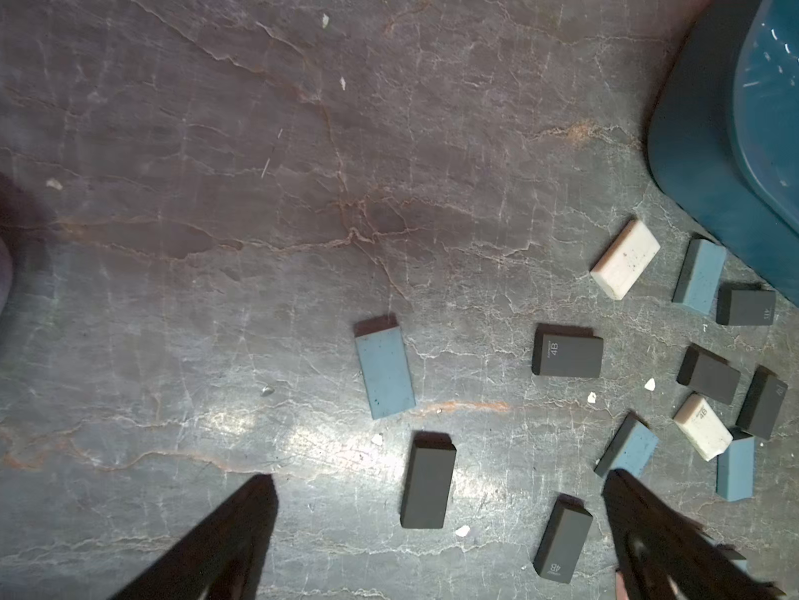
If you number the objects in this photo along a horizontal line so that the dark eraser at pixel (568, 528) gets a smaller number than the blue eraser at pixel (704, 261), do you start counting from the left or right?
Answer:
left
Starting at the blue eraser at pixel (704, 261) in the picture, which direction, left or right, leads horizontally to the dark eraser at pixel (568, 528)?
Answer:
left
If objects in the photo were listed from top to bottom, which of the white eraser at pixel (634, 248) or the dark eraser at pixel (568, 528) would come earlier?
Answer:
the white eraser
